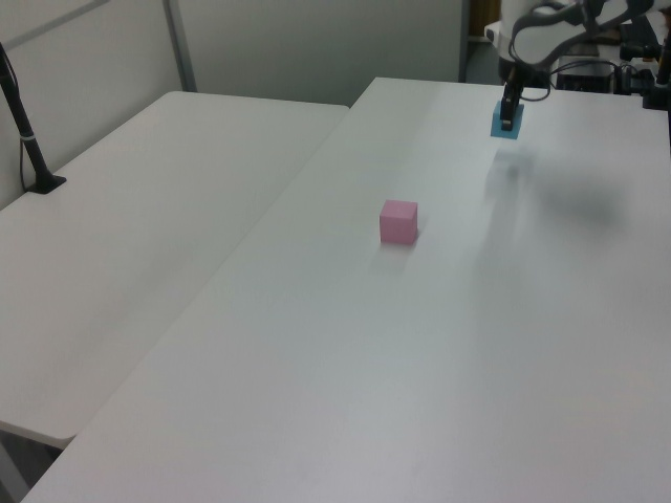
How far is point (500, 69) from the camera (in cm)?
133.4
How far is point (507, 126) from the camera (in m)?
1.411
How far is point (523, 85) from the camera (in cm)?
137.8
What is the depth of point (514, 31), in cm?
115.3
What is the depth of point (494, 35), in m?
1.311
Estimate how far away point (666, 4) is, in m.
0.997
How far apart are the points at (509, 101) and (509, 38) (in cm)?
13.3
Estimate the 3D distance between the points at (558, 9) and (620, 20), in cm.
13.8
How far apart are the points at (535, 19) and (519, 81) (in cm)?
21.8
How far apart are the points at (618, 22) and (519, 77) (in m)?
0.300
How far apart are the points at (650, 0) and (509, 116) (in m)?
0.416
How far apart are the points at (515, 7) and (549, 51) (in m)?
0.143
